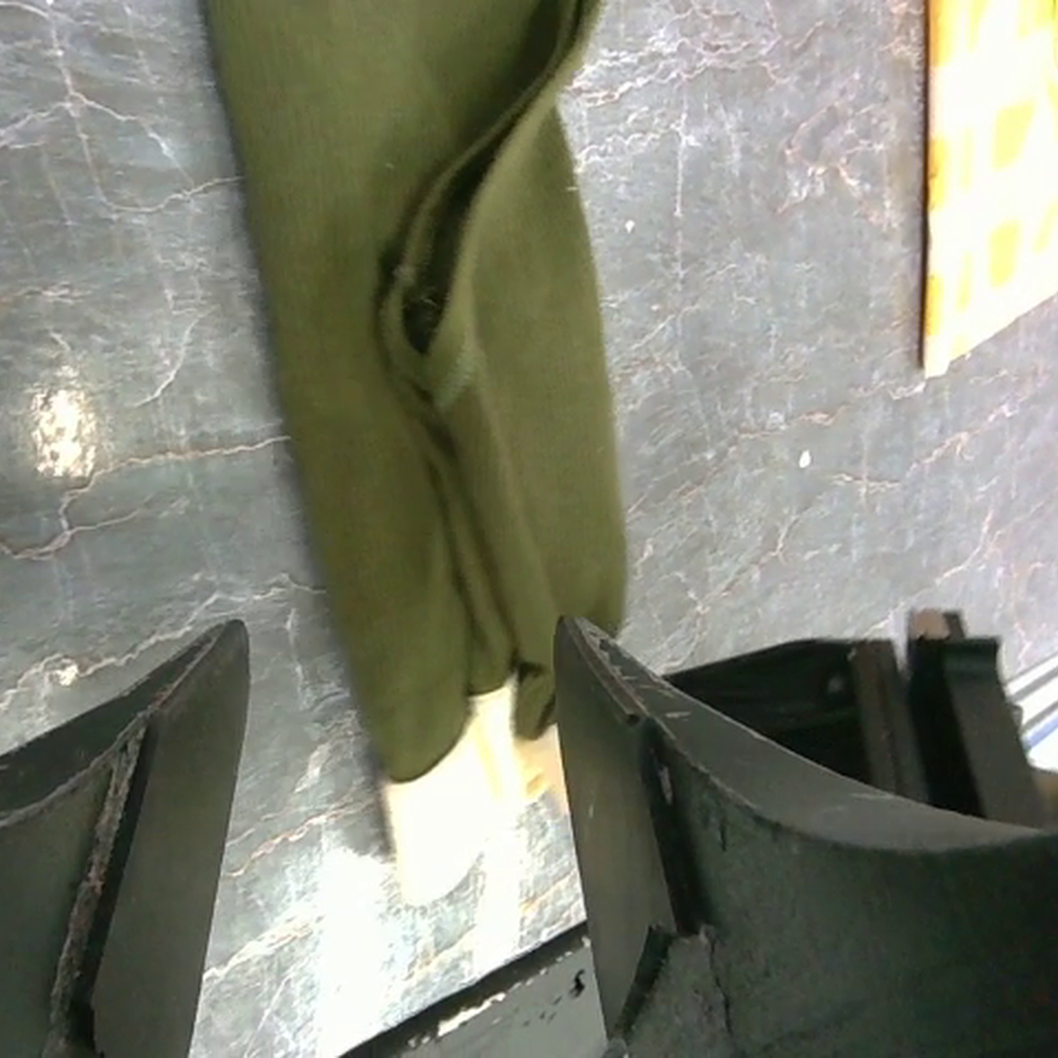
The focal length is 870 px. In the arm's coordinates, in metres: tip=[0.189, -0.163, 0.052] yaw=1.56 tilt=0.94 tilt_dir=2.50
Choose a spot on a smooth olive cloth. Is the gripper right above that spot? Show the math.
Smooth olive cloth: at (419, 230)
Going straight down, the gripper lands at: (267, 591)
Gap right in the picture ≈ 0.029 m
Gap up in the picture ≈ 0.074 m
Picture right, in the arm's axes = (cos(yaw), sin(yaw)) = (cos(1.56), sin(1.56)) = (0.011, 1.000)
Picture up, in the arm's axes = (-sin(yaw), cos(yaw)) = (-1.000, 0.011)
Move = gap right × picture right + gap up × picture up = 0.029 × (0.011, 1.000) + 0.074 × (-1.000, 0.011) = (-0.074, 0.030) m
Target = tip + move = (0.189, -0.163) + (-0.074, 0.030) = (0.115, -0.133) m
Distance to move = √((-0.074)² + 0.030²) = 0.080 m
Lined up (within 0.02 m)? 0.080 ≥ 0.02, so no
